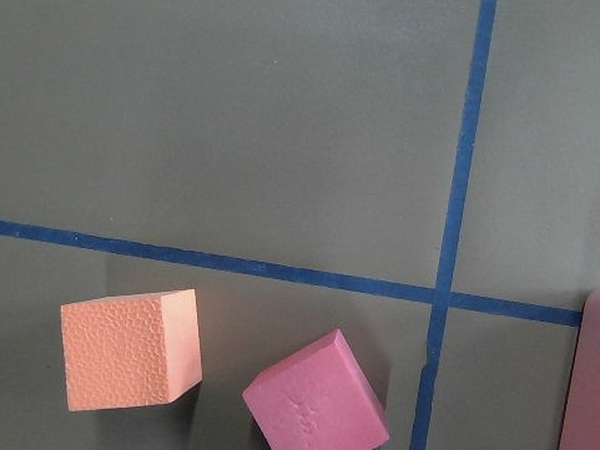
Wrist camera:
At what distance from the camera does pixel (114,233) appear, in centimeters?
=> Roughly 39.3 centimeters
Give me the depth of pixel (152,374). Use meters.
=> Roughly 0.324 meters
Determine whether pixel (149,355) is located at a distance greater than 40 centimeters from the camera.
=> No
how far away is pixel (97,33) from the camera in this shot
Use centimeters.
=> Roughly 39.9 centimeters
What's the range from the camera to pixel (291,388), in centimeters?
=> Roughly 31.6 centimeters
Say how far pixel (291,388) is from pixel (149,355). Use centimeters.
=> Roughly 8.2 centimeters
